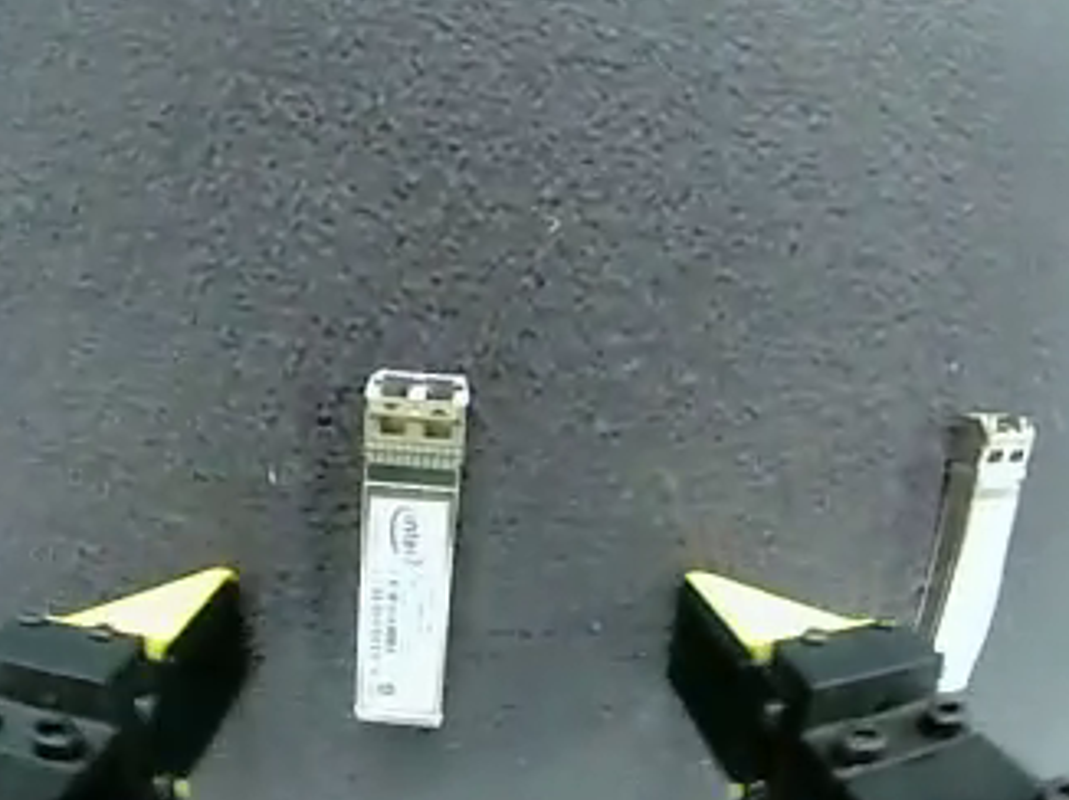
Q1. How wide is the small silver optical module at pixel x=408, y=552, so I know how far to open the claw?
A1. The small silver optical module at pixel x=408, y=552: about 1.4 centimetres.

